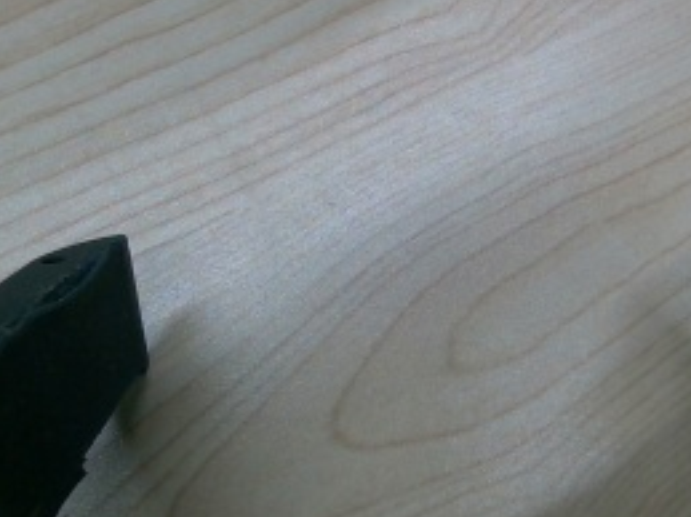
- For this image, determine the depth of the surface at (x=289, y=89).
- I'd say 13.8 centimeters.
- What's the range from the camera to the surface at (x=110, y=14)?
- Maybe 14.9 centimeters.
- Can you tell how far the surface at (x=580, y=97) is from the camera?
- Approximately 13.5 centimeters.
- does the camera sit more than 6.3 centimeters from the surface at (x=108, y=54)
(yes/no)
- Yes.
